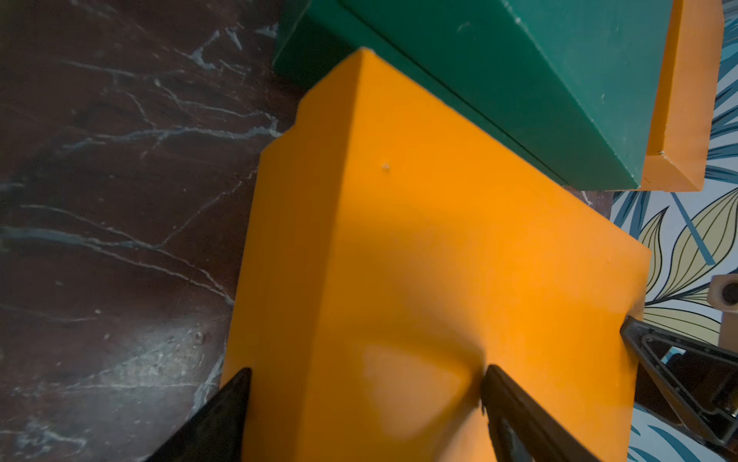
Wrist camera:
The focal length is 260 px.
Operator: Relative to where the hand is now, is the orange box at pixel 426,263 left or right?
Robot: right
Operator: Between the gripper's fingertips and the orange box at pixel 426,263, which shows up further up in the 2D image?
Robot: the orange box at pixel 426,263
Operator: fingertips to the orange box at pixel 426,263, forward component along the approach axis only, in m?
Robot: 0.006 m
